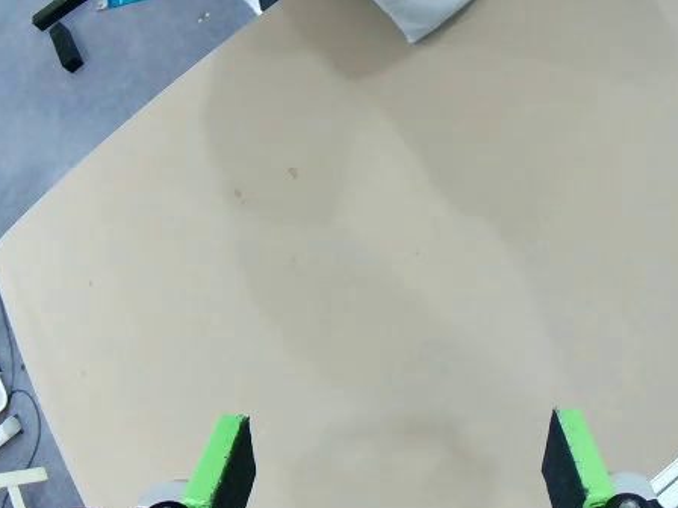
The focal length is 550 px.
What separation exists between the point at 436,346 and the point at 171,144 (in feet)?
1.115

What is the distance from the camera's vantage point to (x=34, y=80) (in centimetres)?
190.1

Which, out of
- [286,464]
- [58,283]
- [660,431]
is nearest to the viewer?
[660,431]

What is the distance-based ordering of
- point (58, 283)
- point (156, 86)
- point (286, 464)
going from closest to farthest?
point (286, 464) < point (58, 283) < point (156, 86)

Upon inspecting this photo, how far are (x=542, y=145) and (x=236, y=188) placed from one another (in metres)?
0.287

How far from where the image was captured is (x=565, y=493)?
0.385 feet

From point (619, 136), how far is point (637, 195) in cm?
5.5

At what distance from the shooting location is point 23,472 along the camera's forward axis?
1411mm

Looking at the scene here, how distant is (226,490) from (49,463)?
175.4 cm

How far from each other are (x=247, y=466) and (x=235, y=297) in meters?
0.367

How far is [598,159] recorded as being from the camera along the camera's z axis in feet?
1.418

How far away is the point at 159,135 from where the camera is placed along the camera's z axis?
21.99 inches

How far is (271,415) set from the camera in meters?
0.462

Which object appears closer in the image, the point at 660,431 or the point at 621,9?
the point at 660,431

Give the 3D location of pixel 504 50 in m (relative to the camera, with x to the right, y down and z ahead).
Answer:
(0.158, -0.191, 0.476)

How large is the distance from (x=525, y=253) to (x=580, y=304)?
62 millimetres

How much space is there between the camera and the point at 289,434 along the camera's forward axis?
0.454 meters

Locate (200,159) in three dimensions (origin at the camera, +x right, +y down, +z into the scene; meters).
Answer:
(-0.140, -0.096, 0.537)

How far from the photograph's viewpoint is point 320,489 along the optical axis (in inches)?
17.18

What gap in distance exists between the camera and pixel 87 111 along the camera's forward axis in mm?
1772

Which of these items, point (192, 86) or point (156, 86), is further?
point (156, 86)

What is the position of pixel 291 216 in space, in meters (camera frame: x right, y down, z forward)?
(-0.043, -0.034, 0.497)

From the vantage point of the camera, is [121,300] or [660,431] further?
[121,300]
